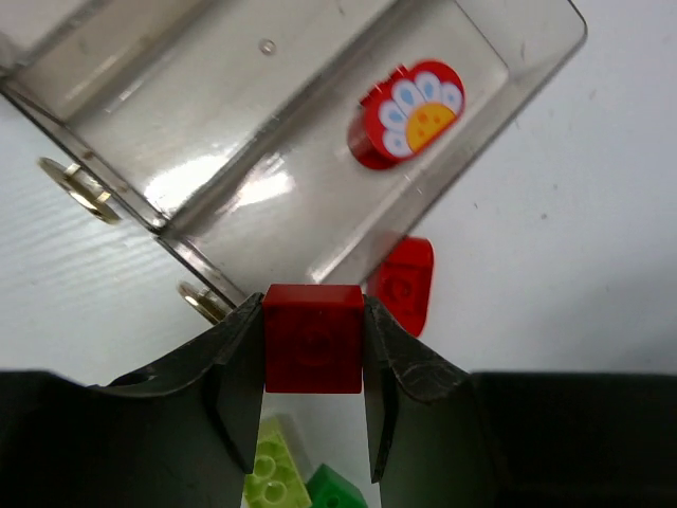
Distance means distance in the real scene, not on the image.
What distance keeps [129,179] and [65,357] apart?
10.0 cm

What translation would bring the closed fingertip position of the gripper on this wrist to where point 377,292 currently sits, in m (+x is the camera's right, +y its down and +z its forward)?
(0.032, 0.003, 0.088)

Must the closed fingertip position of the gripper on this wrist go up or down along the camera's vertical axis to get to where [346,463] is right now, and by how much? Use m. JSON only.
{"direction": "down", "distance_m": 0.110}

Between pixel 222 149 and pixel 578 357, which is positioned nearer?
pixel 222 149

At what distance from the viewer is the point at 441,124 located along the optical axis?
0.732 feet

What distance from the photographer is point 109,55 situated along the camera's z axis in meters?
0.21

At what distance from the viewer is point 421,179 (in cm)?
25.8

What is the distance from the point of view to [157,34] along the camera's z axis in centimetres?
21.9

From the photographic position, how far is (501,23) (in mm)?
265

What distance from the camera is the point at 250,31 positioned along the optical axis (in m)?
0.23

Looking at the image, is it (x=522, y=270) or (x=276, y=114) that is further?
(x=522, y=270)

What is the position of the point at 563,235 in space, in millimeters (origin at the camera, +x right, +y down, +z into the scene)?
(159, -15, 282)

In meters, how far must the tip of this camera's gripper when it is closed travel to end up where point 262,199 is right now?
0.11

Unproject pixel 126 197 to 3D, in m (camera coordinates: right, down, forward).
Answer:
(-0.104, -0.031, 0.210)

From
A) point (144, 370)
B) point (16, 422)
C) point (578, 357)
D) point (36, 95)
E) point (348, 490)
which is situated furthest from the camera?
point (578, 357)

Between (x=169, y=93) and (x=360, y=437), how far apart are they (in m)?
0.23

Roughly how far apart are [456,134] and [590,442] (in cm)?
25.6

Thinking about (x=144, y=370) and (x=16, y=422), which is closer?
(x=16, y=422)

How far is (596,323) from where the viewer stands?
291 millimetres

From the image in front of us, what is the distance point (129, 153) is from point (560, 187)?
0.27 meters

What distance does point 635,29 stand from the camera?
28.9 cm

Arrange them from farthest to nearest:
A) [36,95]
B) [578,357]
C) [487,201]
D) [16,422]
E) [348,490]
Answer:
[578,357] > [487,201] > [348,490] > [36,95] > [16,422]

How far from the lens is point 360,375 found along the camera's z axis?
5.31 inches

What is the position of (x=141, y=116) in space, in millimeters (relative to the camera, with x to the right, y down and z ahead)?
(-102, -76, 221)

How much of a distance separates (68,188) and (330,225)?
0.13 m

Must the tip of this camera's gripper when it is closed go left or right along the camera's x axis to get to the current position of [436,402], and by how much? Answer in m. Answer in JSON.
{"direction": "right", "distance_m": 0.016}

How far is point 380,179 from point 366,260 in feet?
0.16
